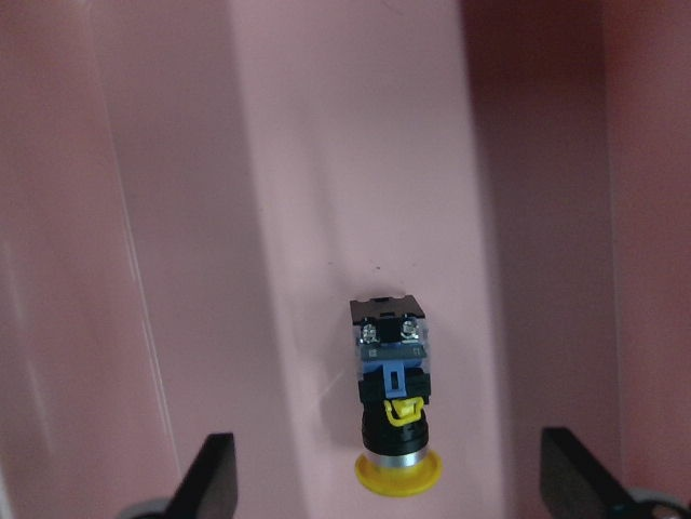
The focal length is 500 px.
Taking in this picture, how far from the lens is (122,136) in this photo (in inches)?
8.56

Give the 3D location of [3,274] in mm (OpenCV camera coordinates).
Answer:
(-104, 4, 151)

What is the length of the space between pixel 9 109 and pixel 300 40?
0.113 metres

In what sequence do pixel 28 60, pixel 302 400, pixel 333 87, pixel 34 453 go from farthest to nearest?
pixel 302 400 → pixel 333 87 → pixel 28 60 → pixel 34 453

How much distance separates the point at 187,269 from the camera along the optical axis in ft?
0.746

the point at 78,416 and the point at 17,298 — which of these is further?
the point at 78,416

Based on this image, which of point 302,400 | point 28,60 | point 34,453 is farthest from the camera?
point 302,400

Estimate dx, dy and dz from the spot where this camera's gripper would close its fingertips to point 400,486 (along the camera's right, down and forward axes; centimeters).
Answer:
(1.0, 3.6, 4.9)

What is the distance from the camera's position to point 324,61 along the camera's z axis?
216 mm

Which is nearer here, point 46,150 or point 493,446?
point 46,150

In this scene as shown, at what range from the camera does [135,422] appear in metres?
0.217

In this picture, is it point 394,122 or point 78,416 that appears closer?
point 78,416

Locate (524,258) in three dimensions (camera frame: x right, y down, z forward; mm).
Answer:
(82, -1, 231)

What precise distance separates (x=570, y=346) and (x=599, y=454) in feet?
0.195

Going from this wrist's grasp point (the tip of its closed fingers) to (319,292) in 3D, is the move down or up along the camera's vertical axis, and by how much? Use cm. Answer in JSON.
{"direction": "up", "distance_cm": 4.3}

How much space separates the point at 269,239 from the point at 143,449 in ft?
0.353

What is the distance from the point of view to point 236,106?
0.713 ft

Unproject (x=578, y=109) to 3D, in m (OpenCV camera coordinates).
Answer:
(0.102, -0.067, 0.221)

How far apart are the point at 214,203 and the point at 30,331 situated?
90 millimetres

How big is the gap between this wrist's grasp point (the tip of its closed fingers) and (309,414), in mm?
86

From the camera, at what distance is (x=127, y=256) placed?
22.4cm

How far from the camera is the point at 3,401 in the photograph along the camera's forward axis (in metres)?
0.143

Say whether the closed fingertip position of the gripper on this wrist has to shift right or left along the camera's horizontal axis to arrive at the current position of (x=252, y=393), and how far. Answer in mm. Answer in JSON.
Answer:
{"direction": "left", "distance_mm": 57}

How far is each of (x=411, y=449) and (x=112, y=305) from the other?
0.455 ft

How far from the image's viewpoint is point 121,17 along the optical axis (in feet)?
0.686

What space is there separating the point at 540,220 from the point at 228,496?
173 mm

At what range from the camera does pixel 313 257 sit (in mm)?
229
